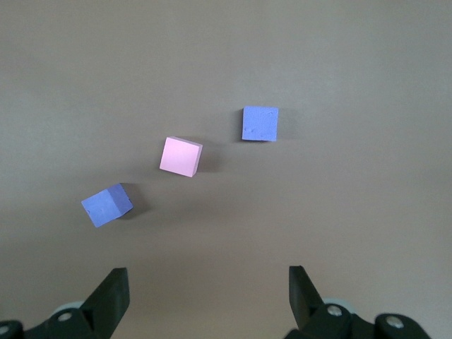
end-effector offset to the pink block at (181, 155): 2.8 in left, 1.9 in up, 13.4 in forward
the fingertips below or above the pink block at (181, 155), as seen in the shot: below
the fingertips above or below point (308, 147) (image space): below
